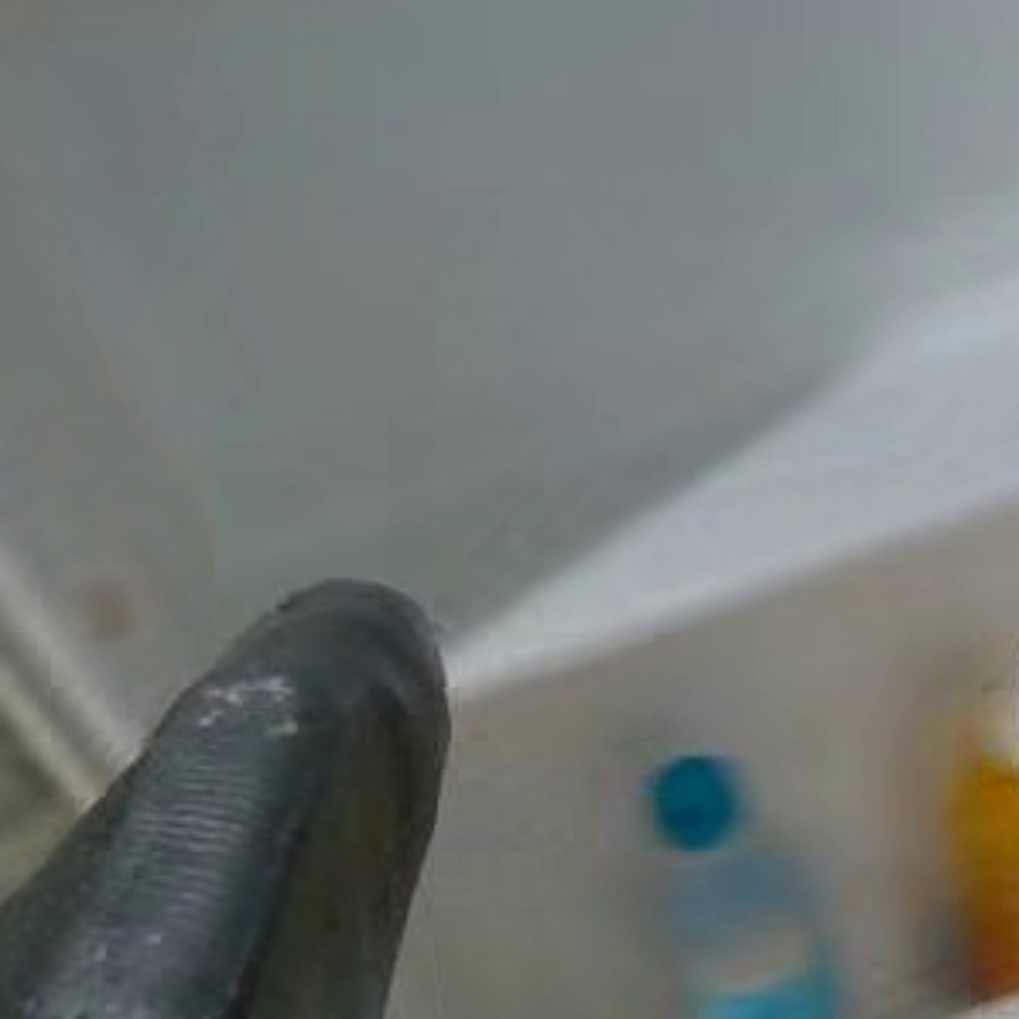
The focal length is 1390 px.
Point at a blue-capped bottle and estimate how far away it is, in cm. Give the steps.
Location: (757, 962)
Edges: (671, 929), (810, 894)
Size in the image = √((810 - 671)² + (929 - 894)²) = 143 px
Actual size ≈ 5.0 cm
Distance = focal length · actual size / size in the image = 1390 · 5.0 / 143 = 48.6 cm
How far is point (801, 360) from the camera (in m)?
0.370
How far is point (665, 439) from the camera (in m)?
0.366
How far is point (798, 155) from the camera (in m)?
0.339
